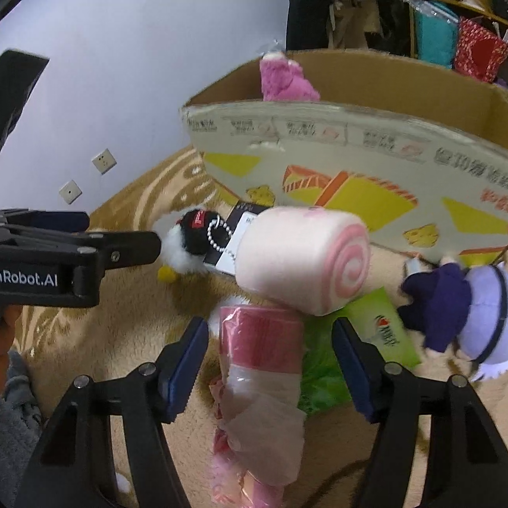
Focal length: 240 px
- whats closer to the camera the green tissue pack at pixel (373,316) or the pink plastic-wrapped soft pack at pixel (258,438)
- the pink plastic-wrapped soft pack
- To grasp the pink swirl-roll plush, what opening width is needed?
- 51mm
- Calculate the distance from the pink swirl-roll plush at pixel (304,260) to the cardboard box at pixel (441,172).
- 84mm
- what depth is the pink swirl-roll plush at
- 107mm
